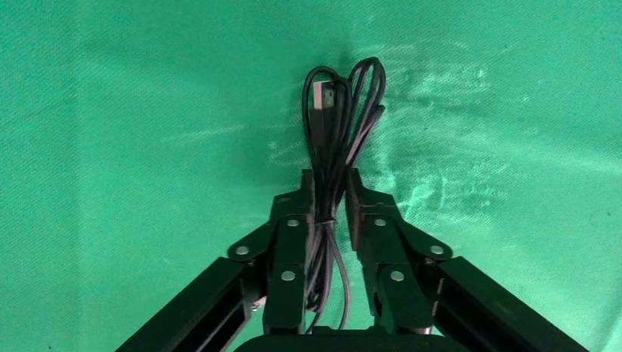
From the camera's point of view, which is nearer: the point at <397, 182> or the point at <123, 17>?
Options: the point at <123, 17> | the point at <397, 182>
the point at <123, 17>
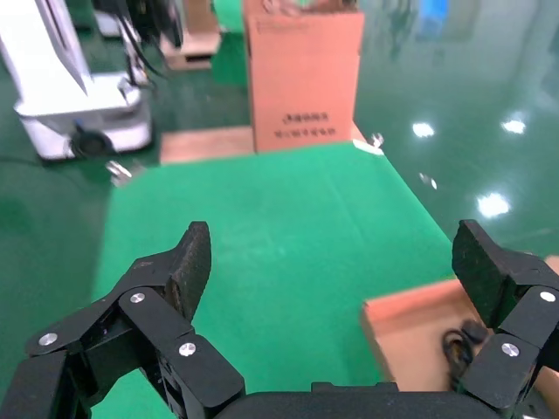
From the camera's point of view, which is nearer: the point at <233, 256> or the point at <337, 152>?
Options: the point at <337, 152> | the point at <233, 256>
the point at <233, 256>
